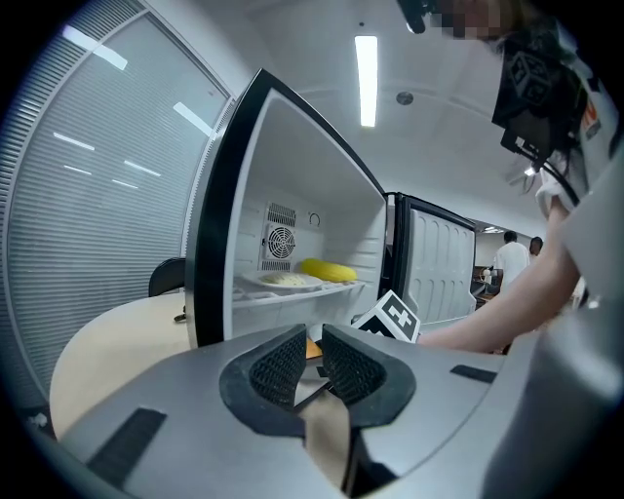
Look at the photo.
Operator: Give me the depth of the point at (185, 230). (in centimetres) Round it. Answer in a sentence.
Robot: In camera coordinates, the point at (185, 230) has a depth of 83 centimeters.
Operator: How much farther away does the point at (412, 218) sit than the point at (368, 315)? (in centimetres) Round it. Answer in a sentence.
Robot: The range offset of the point at (412, 218) beyond the point at (368, 315) is 20 centimeters.
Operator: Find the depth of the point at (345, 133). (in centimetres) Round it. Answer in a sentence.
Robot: In camera coordinates, the point at (345, 133) has a depth of 246 centimeters.
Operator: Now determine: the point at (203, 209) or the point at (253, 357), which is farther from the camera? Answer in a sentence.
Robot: Of the point at (203, 209) and the point at (253, 357), the one farther from the camera is the point at (203, 209).
